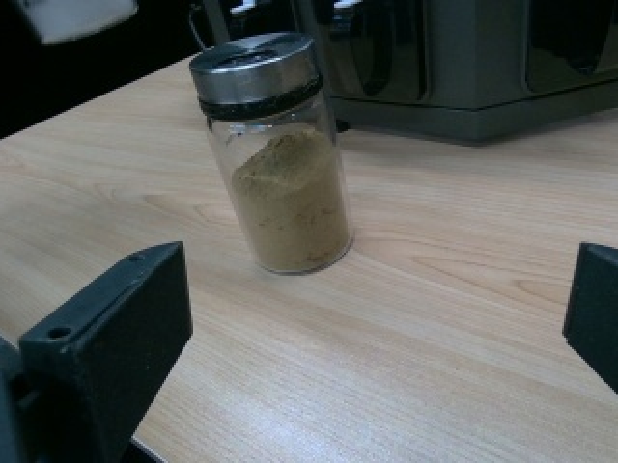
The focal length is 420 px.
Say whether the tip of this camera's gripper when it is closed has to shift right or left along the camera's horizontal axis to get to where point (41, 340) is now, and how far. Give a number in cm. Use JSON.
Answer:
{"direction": "left", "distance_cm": 5.4}

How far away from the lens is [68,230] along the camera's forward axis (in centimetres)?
29.8

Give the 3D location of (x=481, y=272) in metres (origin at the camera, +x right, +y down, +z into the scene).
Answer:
(0.076, 0.018, 0.179)

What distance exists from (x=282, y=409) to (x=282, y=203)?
0.082 meters

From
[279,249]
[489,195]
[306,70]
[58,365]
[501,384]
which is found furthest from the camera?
[489,195]

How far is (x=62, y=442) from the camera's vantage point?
6.5 centimetres

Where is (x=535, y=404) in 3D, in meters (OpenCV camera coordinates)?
(0.073, 0.055, 0.129)

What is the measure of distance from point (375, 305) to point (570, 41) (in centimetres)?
17.9

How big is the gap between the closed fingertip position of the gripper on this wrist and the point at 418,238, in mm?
104

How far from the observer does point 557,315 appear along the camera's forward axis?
0.153 metres

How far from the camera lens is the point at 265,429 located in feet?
0.475

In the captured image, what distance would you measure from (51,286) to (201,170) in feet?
0.430

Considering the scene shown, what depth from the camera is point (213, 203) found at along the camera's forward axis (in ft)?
0.928

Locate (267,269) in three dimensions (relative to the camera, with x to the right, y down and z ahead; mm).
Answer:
(-20, 19, 211)

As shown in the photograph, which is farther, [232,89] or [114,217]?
[114,217]

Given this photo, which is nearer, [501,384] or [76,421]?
[76,421]

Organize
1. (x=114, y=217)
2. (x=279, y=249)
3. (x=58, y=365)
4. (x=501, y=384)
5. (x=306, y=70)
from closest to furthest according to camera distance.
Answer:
(x=58, y=365) → (x=501, y=384) → (x=306, y=70) → (x=279, y=249) → (x=114, y=217)

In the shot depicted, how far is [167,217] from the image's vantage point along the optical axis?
28.2cm

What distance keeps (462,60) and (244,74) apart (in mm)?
143

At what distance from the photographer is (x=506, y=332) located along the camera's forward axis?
0.152 metres

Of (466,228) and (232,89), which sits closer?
(232,89)

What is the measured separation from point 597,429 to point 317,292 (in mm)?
115

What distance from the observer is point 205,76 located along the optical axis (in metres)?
0.156

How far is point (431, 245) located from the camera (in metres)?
0.201

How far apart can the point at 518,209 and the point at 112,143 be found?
1.243 feet

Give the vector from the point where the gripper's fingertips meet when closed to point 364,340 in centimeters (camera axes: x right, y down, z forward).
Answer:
(0.5, 3.7, 5.4)

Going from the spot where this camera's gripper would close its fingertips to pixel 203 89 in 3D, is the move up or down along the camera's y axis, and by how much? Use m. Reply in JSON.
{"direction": "up", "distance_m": 0.060}
